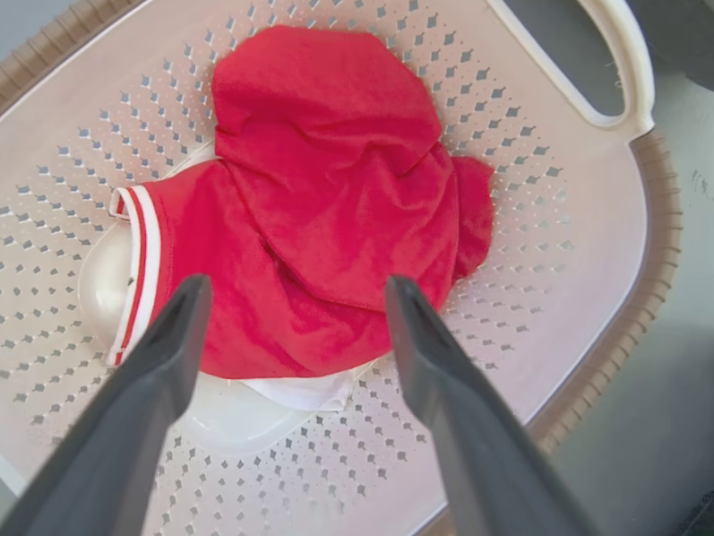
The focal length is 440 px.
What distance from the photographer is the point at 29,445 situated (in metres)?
0.157

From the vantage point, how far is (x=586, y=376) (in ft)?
0.588

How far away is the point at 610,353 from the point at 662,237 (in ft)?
0.167

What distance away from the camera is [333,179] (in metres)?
0.229

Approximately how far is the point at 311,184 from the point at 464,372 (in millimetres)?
162

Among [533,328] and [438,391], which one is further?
[533,328]

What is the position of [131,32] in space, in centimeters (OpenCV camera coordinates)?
(-9.3, -9.8, 16.6)

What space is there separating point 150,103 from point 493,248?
20.2 centimetres

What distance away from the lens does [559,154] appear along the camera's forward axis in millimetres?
225

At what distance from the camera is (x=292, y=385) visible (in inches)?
10.48

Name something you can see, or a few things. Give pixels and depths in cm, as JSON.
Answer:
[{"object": "red collared garment", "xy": [329, 215], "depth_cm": 22.5}, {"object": "cream laundry basket", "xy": [7, 180], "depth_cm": 16.2}]

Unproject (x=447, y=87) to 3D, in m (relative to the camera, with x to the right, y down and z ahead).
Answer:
(0.048, -0.096, 0.242)

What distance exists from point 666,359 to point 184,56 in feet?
1.422

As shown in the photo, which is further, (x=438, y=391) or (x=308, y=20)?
(x=308, y=20)

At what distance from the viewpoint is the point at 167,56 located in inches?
7.54

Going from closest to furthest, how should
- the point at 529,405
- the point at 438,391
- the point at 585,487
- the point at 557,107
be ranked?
the point at 438,391
the point at 529,405
the point at 557,107
the point at 585,487

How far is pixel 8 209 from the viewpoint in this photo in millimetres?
169

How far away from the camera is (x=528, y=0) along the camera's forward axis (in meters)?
0.364
